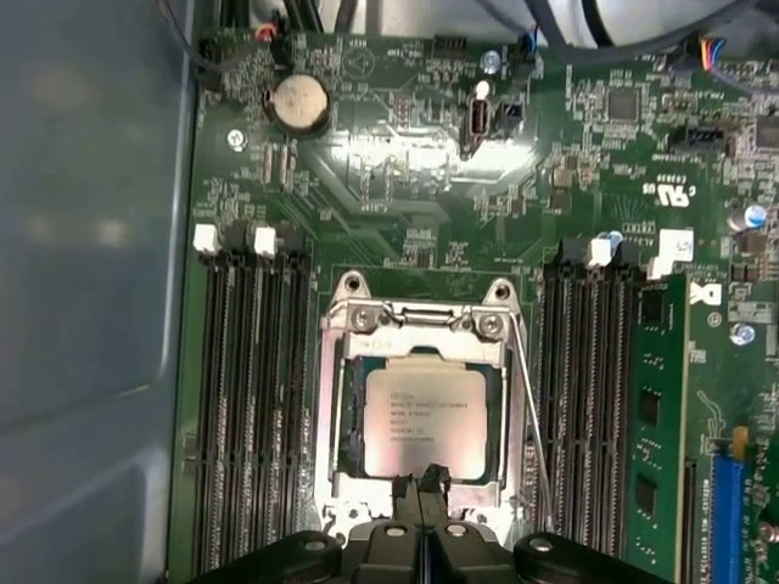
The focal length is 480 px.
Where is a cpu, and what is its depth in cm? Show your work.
Pixel: (427, 414)
Endpoints: (363, 415), (487, 419)
Size in the image = √((487 − 363)² + (419 − 415)²) = 124 px
Actual size ≈ 4.4 cm
Depth = focal length × actual size / size in the image = 480 × 4.4 / 124 = 17.0 cm
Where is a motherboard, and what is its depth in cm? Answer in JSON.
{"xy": [402, 181], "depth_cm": 18.3}
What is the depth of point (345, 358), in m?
0.18
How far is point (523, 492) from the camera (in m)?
0.18
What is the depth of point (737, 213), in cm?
18.3
